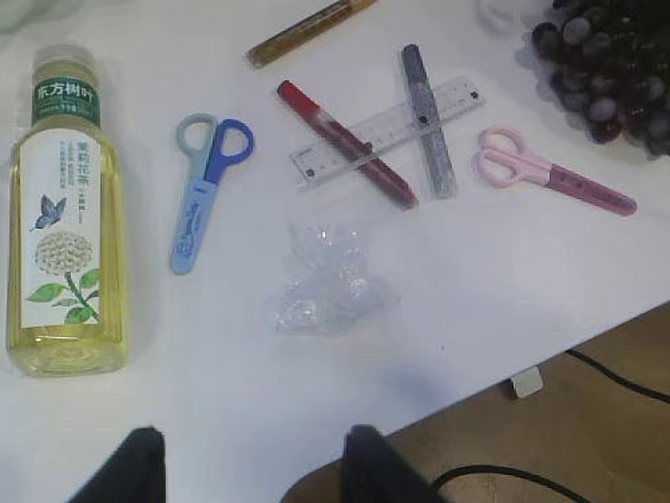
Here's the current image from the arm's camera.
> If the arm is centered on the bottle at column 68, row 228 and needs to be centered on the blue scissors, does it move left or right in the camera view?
right
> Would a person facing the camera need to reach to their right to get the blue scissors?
yes
